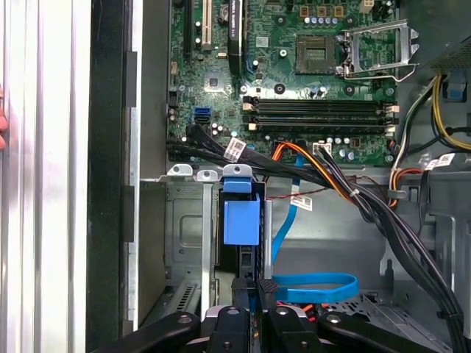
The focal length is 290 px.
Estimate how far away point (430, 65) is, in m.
0.277
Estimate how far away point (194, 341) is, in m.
0.096
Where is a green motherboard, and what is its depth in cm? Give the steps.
Pixel: (290, 44)
Endpoints: (170, 75), (395, 84)
Size in pixels = sqrt((395 - 170)**2 + (84 - 75)**2) = 225 px
True size ~ 24.5 cm
Distance = focal length * true size / size in pixels = 290 * 24.5 / 225 = 31.6 cm
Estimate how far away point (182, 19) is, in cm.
31.8
